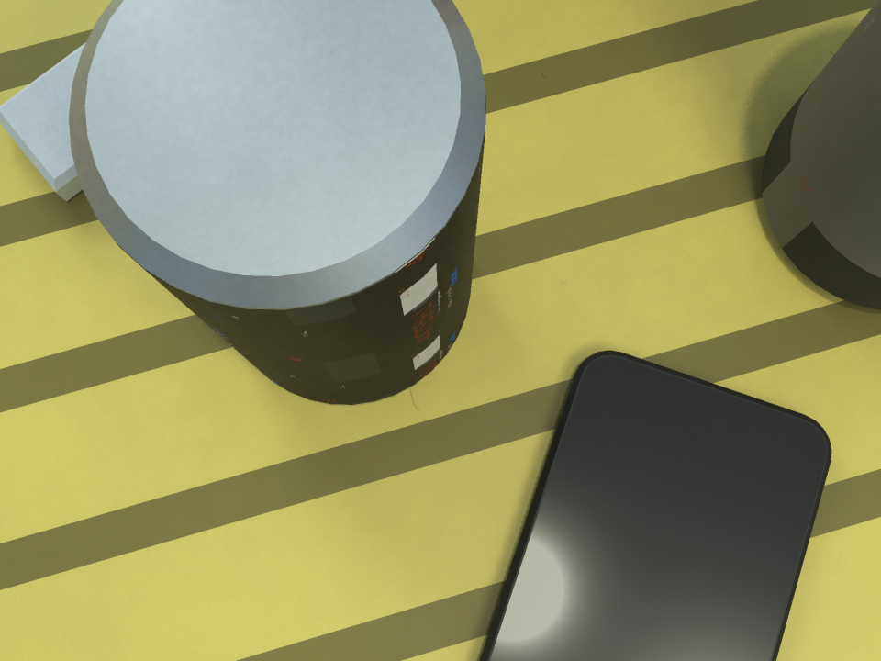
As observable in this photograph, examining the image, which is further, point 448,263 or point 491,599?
point 491,599

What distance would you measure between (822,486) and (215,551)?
0.157 meters

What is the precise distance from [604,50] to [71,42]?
6.04 inches

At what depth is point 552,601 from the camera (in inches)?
9.82

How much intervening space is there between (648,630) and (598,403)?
57 mm

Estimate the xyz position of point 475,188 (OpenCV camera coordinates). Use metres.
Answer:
(0.006, -0.024, 0.168)

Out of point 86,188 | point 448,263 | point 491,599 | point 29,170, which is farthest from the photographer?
point 29,170

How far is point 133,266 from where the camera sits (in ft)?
0.905

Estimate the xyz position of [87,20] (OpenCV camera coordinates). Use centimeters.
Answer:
(-10.2, -9.0, 29.1)

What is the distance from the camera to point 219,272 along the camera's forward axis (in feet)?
0.490

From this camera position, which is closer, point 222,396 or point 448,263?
point 448,263

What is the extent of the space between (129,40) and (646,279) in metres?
0.160

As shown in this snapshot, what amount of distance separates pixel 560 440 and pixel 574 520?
0.020m

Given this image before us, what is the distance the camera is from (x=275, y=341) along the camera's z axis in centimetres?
17.9

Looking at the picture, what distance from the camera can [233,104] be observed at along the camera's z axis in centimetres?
15.5

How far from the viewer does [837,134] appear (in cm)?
22.1

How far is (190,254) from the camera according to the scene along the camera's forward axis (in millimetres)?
150

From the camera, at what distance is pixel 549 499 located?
254 mm

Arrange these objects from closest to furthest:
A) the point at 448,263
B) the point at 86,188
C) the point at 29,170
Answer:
the point at 86,188 → the point at 448,263 → the point at 29,170

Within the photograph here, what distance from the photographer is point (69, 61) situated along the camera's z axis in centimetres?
27.5

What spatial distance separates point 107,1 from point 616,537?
20.8 centimetres

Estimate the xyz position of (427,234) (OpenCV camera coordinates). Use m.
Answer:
(-0.002, -0.015, 0.153)

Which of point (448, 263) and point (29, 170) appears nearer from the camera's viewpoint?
point (448, 263)
